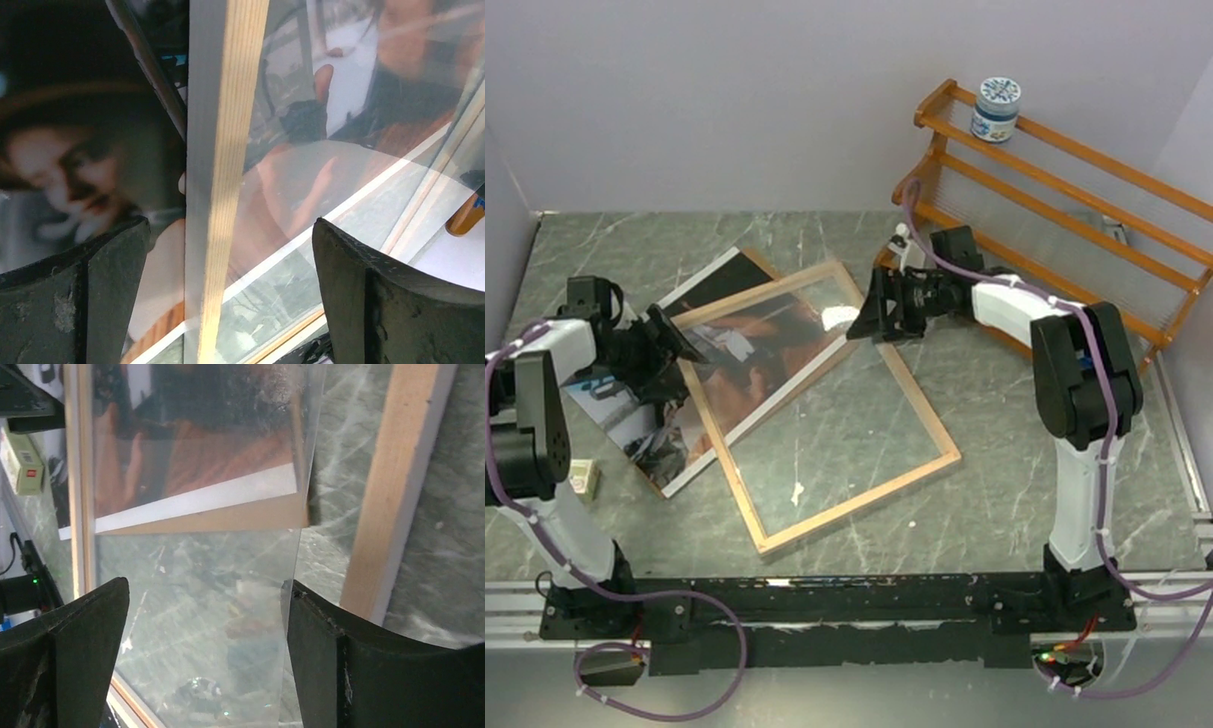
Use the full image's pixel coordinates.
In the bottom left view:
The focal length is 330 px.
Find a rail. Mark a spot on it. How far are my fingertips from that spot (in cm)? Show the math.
Where the fingertips would meet: pixel (204, 585), depth ≈ 14.9 cm
Rail: pixel (394, 477), depth ≈ 12.8 cm
Forward = object depth - fingertip depth = 12.8 - 14.9 = -2.1 cm
Right of the fingertips ≈ 7.5 cm
Down from the fingertips ≈ -4.5 cm
Total distance = √(forward² + right² + down²) = √((-2.1)² + 7.5² + (-4.5)²) = 9.0 cm
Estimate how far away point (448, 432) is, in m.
0.130
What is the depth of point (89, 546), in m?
0.404
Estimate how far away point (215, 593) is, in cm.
24.8
